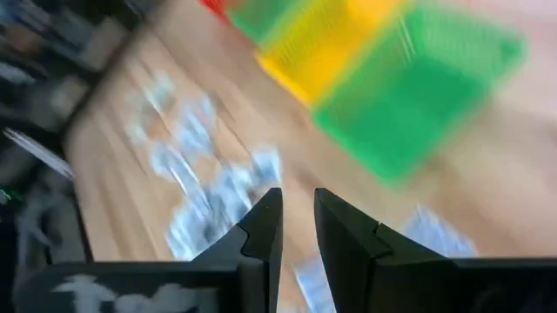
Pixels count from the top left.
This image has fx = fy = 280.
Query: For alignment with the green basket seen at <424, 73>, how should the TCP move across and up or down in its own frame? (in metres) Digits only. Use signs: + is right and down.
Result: (0.145, -0.034)
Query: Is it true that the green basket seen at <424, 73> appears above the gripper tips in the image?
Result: yes
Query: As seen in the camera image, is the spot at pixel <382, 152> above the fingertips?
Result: yes
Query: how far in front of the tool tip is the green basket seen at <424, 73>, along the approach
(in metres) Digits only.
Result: 0.216
